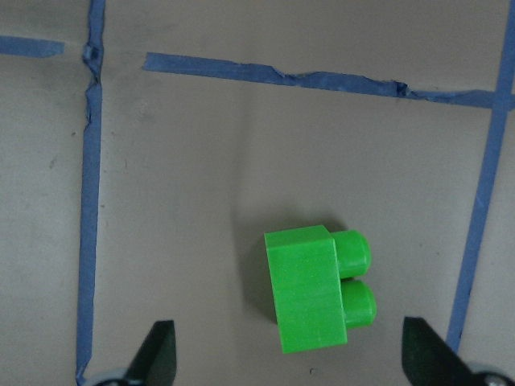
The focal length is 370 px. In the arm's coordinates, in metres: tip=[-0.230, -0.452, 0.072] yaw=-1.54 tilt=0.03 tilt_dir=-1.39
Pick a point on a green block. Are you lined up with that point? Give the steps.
Green block: pixel (310, 259)
Going straight down, the gripper lands at: (278, 290)
Gap right in the image: about 0.018 m
Gap up in the image: about 0.017 m
Image right, in the arm's axes = (cos(yaw), sin(yaw)) = (cos(-1.54), sin(-1.54)) = (0.031, -1.000)
Image up, in the arm's axes = (-sin(yaw), cos(yaw)) = (1.000, 0.031)
Move = gap right * image right + gap up * image up = 0.018 * (0.031, -1.000) + 0.017 * (1.000, 0.031) = (0.018, -0.017) m
New position = tip + move = (-0.230, -0.452) + (0.018, -0.017) = (-0.212, -0.469) m
Length of the move = sqrt(0.018^2 + (-0.017)^2) = 0.025 m
Lined up (within 0.02 m)? 0.025 >= 0.02, so no
